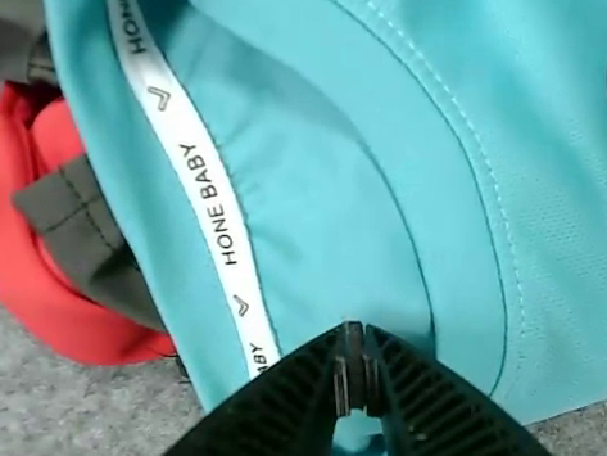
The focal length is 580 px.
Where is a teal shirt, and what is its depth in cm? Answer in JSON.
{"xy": [506, 176], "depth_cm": 14.3}
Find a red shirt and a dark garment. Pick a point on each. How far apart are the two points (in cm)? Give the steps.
Red shirt: at (62, 290), depth ~ 15.8 cm
Dark garment: at (84, 213), depth ~ 14.4 cm
Difference in the image plane ~ 2.4 cm
Depth difference = 15.8 - 14.4 = 1.4 cm
Distance = sqrt(difference in the image plane**2 + depth difference**2) = sqrt(2.4**2 + 1.4**2) = 2.8 cm
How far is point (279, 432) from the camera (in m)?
0.095
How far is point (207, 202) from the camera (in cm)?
15.0
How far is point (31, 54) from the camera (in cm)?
16.2
